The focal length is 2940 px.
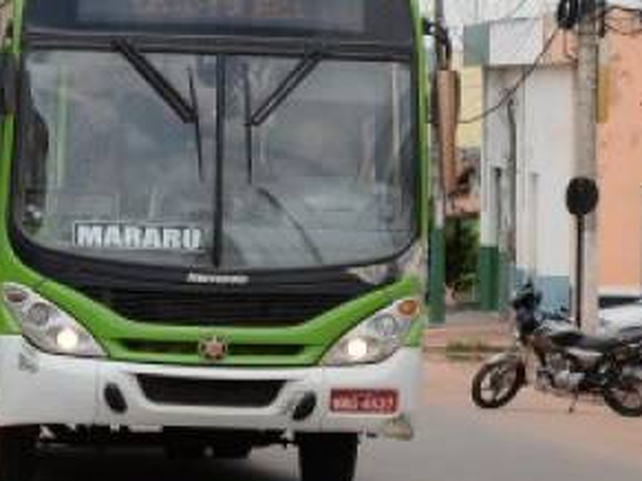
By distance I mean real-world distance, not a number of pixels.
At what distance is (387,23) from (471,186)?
54.9 m

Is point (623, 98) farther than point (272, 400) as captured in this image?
Yes

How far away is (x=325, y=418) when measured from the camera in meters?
18.6

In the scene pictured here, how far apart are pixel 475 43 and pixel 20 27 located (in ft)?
157

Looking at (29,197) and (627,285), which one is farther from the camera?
(627,285)

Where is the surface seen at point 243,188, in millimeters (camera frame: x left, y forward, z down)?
(488, 18602, -328)

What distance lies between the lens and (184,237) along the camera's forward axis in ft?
60.7

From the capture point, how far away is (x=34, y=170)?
18.5m

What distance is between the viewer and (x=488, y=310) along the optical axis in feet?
213

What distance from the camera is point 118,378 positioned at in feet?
60.3

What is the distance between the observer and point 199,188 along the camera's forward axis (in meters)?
18.5

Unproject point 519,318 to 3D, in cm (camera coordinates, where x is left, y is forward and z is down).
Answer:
(-230, 3421, 91)

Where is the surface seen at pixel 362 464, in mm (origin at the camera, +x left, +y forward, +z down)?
(-334, 23590, 1790)

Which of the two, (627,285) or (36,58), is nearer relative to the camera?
(36,58)

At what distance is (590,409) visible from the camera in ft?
111

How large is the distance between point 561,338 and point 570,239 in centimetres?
2701

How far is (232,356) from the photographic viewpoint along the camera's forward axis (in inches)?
729

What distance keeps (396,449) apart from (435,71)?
7.00m

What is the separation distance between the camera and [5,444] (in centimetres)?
1959

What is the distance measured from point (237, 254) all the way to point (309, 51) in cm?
143

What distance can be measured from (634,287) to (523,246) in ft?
14.8
